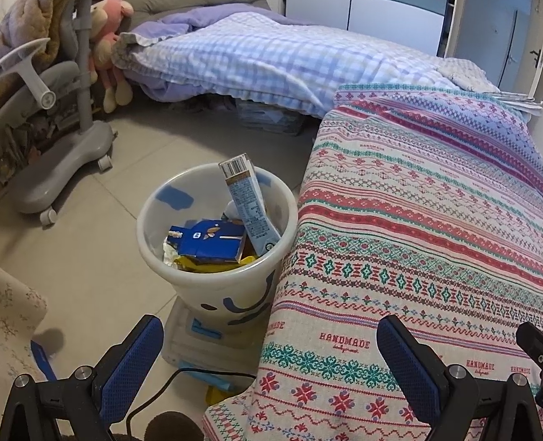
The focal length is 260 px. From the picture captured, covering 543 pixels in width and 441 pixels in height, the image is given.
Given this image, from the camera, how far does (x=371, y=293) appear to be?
0.198 meters

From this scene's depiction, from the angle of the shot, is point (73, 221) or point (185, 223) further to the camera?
point (73, 221)

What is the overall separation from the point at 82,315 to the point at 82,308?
0.022m

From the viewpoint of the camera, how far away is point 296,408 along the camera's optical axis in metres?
0.139

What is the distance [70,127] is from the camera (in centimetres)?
104.6

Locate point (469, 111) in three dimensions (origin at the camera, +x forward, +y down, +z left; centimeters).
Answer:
(35.1, -21.9, -37.3)

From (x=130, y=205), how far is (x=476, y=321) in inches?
33.12

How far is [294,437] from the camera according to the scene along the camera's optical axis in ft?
0.404

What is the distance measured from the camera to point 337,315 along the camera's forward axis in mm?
188

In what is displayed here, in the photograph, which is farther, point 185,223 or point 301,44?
point 301,44

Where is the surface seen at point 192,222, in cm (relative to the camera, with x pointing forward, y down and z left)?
(36.9, 0.1, 11.7)

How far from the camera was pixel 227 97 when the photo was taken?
3.531ft

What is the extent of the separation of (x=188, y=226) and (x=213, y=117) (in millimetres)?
903

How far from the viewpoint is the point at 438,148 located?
0.387 meters

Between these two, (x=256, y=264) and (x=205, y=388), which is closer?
(x=256, y=264)

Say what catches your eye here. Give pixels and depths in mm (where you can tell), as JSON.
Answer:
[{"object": "black cable", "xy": [171, 377]}, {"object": "upright light blue carton", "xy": [247, 199], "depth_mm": 279}, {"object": "flat white box", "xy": [192, 338], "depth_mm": 347}, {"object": "patterned tablecloth", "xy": [425, 233], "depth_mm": 244}, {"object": "dark blue carton", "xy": [208, 243], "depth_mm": 285}, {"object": "grey wheeled chair", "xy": [70, 159], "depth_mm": 739}]

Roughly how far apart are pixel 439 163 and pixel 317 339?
1.162 ft

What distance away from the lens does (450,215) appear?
0.267 metres
